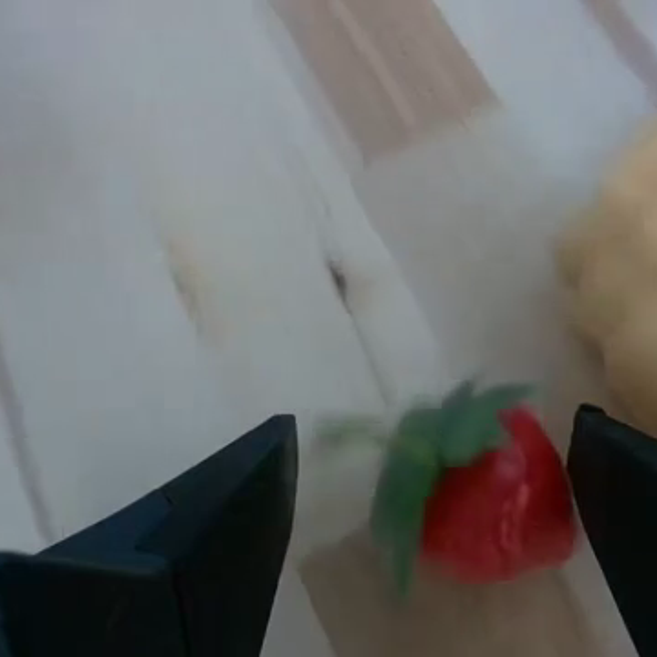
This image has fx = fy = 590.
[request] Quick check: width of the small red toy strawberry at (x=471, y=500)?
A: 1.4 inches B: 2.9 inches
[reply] A
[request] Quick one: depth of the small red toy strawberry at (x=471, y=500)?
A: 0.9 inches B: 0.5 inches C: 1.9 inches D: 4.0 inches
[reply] D
